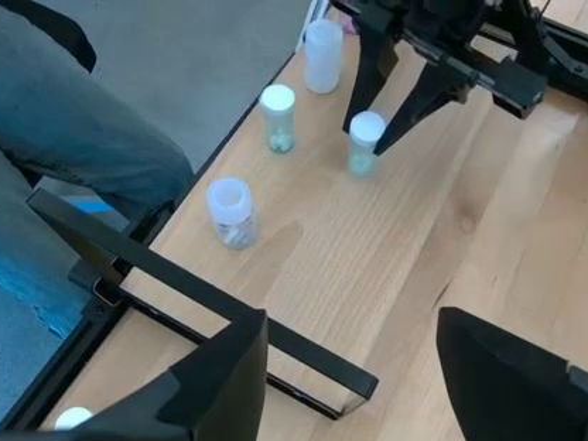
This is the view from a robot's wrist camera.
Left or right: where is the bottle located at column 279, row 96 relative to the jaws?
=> Left.
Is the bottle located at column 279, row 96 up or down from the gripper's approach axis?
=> Up.
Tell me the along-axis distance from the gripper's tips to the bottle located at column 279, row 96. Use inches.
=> 11.3 in.
